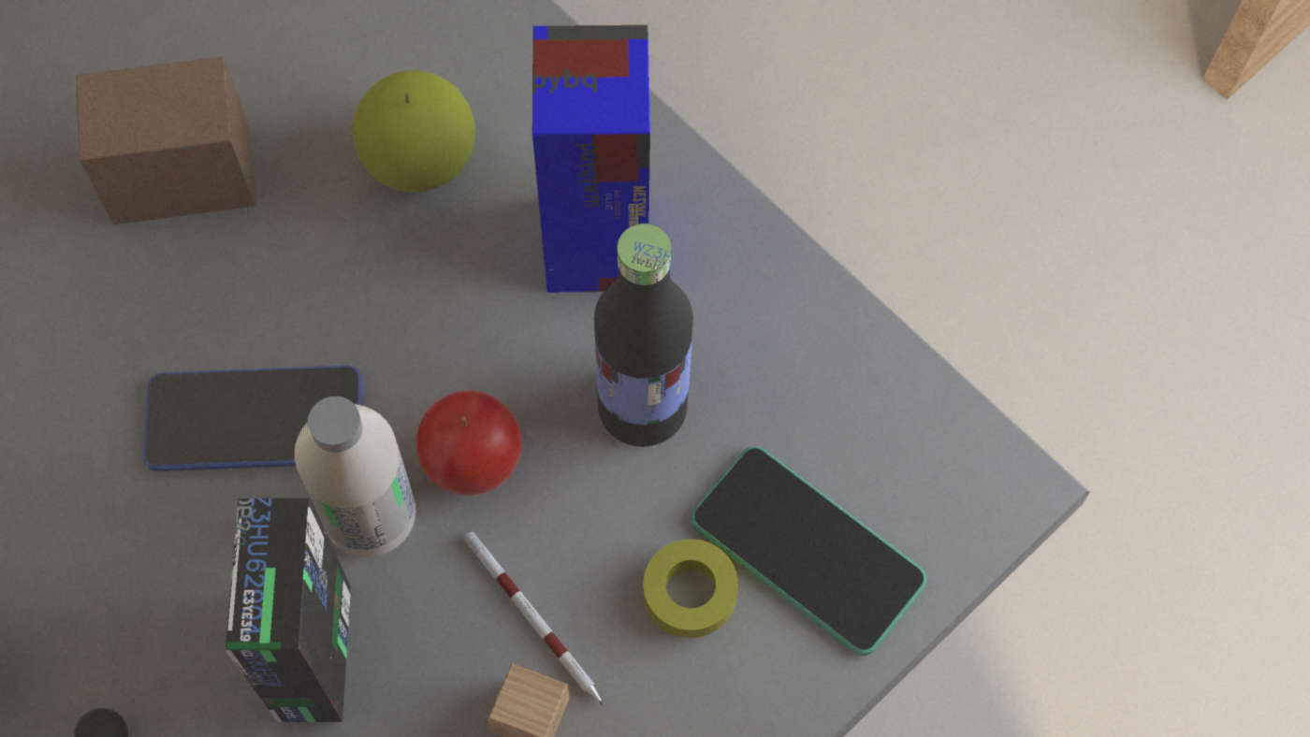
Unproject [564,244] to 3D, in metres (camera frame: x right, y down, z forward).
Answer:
(-0.059, -0.081, 1.260)

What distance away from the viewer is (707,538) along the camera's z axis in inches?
49.28

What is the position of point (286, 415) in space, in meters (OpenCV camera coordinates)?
(-0.244, 0.031, 1.279)

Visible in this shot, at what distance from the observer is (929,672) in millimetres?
2024

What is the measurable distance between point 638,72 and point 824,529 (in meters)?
0.322

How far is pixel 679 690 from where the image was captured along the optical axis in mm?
1216

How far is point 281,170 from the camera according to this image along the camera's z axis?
136.2cm

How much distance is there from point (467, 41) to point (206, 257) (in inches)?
9.74

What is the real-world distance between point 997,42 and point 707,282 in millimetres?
1124

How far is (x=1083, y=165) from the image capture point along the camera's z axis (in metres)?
2.269

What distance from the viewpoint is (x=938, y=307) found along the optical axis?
7.195 feet

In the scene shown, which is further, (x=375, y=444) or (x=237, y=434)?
(x=237, y=434)

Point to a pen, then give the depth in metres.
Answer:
(532, 615), 1.226 metres

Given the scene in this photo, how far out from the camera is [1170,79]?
2.317 meters

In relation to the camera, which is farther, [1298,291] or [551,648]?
[1298,291]

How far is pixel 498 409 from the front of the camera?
1233 mm

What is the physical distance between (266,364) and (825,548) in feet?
1.295

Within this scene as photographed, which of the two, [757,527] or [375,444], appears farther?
[757,527]
